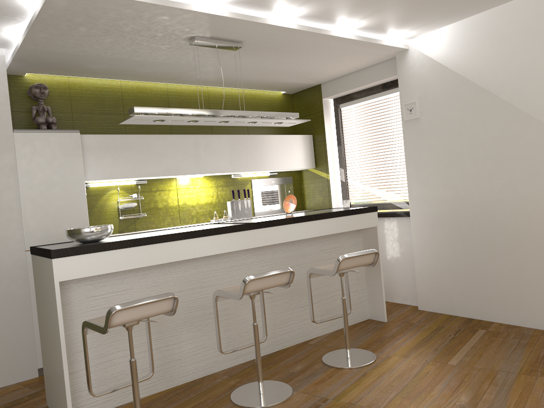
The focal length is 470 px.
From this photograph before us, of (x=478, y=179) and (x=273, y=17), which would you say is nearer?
(x=273, y=17)

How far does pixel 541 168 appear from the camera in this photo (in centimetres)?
384

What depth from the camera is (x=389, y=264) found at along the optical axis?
5.31 meters

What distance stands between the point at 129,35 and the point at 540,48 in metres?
3.25

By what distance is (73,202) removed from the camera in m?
4.18

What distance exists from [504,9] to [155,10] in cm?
286

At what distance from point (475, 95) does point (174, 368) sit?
3.44m

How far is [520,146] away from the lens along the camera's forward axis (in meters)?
3.95

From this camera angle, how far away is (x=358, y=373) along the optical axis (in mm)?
3394

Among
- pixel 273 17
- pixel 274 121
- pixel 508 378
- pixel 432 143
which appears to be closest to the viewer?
pixel 508 378

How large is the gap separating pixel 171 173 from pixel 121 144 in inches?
23.1

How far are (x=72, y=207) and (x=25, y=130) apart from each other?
75cm

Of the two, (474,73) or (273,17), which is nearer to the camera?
(273,17)

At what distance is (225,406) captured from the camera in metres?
3.05

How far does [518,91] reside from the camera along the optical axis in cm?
393

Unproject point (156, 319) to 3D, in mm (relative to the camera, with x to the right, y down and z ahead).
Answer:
(-835, 831, 3404)

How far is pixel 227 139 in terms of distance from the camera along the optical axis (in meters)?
5.33

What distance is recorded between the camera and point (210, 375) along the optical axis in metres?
3.61

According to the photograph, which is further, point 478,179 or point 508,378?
point 478,179

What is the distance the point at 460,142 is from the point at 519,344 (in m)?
1.82

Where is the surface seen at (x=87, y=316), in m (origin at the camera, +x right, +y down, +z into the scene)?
(-1.22, 0.75, 3.12)

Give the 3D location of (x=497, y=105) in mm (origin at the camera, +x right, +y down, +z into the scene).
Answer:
(1951, -852, 4075)

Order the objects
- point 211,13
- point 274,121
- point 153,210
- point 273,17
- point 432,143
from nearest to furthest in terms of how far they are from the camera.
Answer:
1. point 211,13
2. point 273,17
3. point 274,121
4. point 432,143
5. point 153,210
